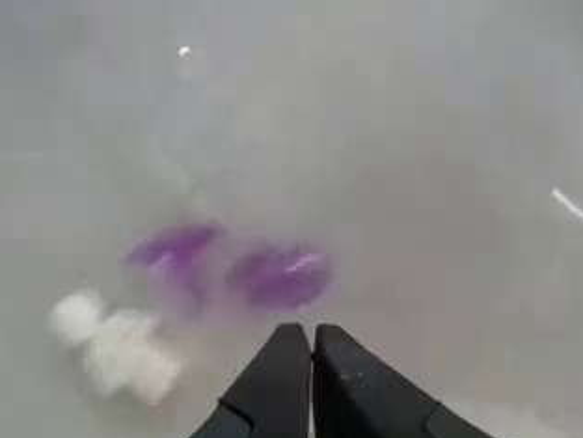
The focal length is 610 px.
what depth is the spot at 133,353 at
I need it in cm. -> 14.8 cm
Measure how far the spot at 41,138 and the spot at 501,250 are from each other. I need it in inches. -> 4.6 in
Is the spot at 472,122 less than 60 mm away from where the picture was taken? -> no
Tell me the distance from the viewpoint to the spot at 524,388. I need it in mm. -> 135 mm
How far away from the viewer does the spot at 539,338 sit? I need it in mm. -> 135 mm
